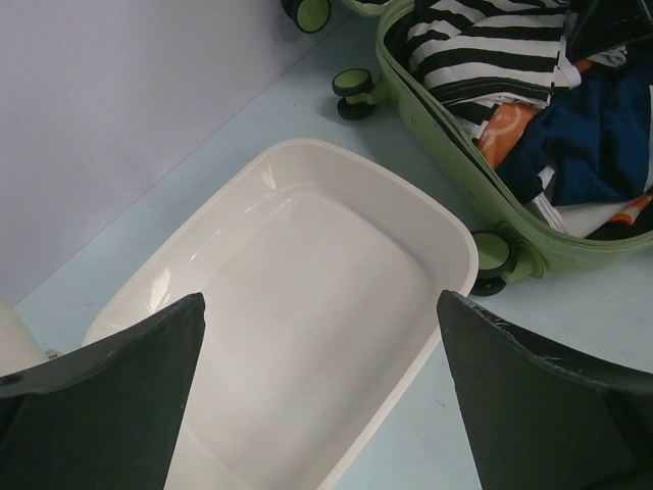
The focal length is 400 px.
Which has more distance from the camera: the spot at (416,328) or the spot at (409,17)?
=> The spot at (409,17).
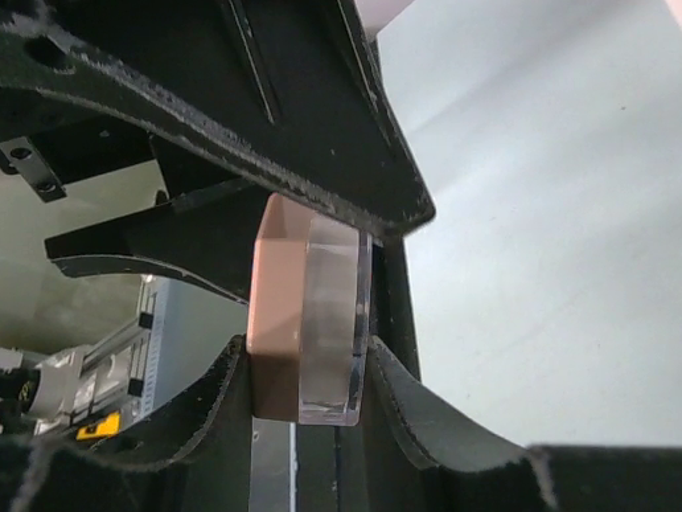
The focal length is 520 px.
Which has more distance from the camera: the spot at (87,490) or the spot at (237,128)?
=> The spot at (237,128).
